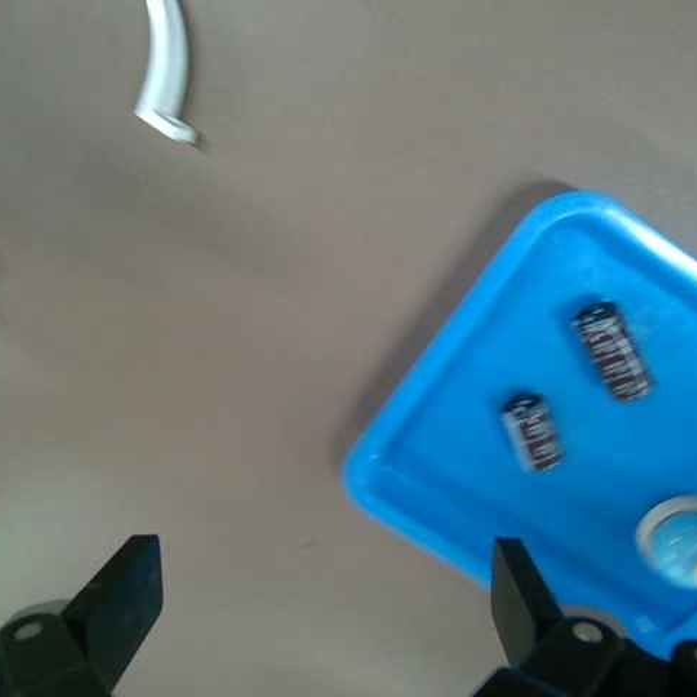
Camera-to-electrolytic capacitor at x=600, y=325 range, in centimeters? Tell me briefly.
Somewhere near 34.4 cm.

The electrolytic capacitor at x=600, y=325 — how wide is it in reality, in centimeters? Tell me briefly.
About 2.6 cm, judging by the image.

Please tell me the depth of the white curved bracket as seen from the camera. Answer in centimeters. Answer in a sentence.
The depth is 33.8 cm.

Sanity check: how long is the electrolytic capacitor at x=600, y=325 really, in centimeters? Tell me briefly.
About 6.5 cm.

